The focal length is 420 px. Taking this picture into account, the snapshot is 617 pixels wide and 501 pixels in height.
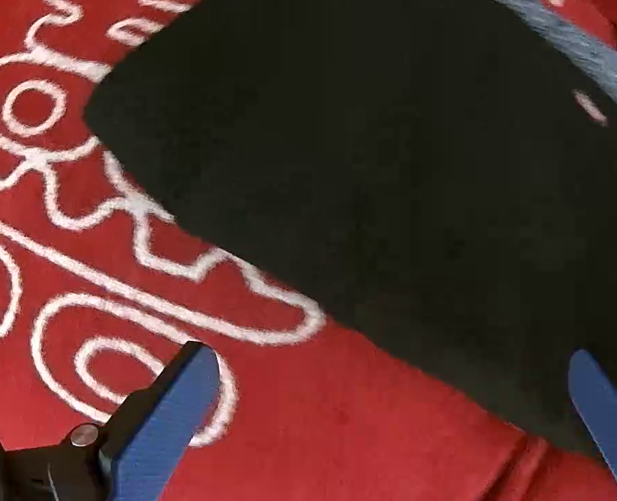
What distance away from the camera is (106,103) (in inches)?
4.31

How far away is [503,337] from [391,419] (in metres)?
0.054

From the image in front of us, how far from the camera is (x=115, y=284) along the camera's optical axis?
5.51 inches

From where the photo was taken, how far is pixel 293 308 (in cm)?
14.9

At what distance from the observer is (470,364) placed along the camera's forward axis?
13.7 centimetres

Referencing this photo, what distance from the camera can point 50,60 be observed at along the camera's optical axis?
0.468ft

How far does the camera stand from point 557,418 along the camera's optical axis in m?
0.141

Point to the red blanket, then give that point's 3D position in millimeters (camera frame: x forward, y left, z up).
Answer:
(320, 497), at (147, -1, -97)

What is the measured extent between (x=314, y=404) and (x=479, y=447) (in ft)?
0.256

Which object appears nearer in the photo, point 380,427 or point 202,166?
point 202,166

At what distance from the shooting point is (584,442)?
144mm

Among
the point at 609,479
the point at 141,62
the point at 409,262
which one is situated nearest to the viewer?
the point at 141,62

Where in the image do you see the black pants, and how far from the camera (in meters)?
(423,167), 0.134 meters

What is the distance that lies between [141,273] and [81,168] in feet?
0.151

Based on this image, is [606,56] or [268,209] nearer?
[268,209]

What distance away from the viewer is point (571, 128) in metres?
0.148

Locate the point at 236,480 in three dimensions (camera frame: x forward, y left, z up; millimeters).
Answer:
(142, 31, -86)

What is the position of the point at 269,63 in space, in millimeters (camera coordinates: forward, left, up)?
(124, 14, 58)

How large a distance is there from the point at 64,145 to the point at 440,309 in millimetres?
151
